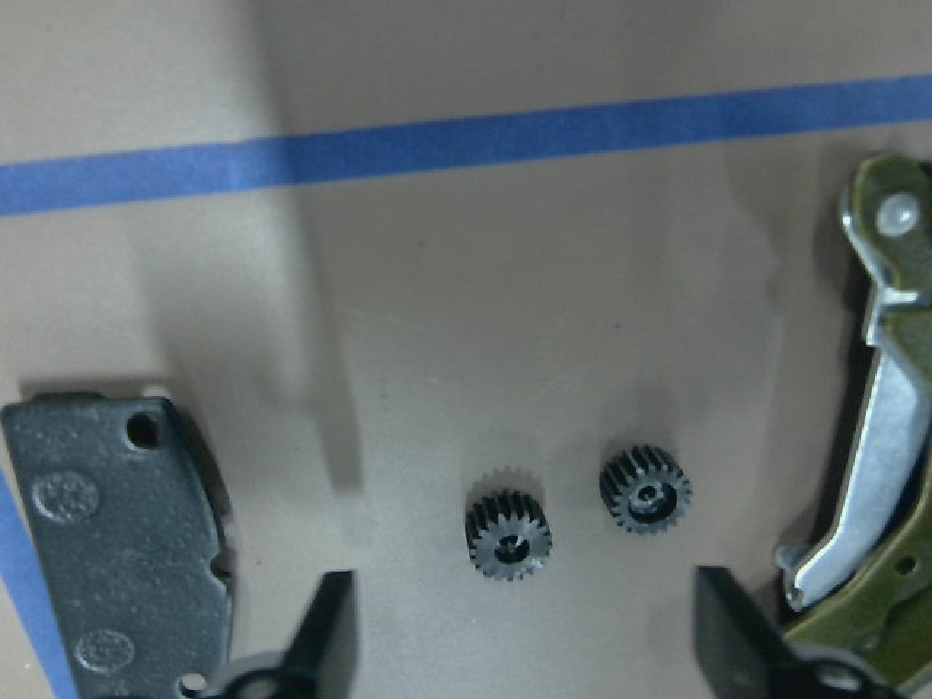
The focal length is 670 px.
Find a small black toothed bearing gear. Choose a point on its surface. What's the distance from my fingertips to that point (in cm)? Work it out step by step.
Where the fingertips would meet: at (522, 593), depth: about 16.0 cm
Small black toothed bearing gear: at (645, 488), depth: about 17.2 cm
Ahead = object depth - fingertip depth = 17.2 - 16.0 = 1.2 cm
Right of the fingertips: about 3.2 cm
Down from the fingertips: about -2.3 cm
Straight-line distance = sqrt(ahead^2 + right^2 + down^2) = sqrt(1.2^2 + 3.2^2 + (-2.3)^2) = 4.1 cm
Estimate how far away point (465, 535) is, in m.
0.178
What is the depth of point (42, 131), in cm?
13.0
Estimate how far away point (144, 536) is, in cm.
15.3
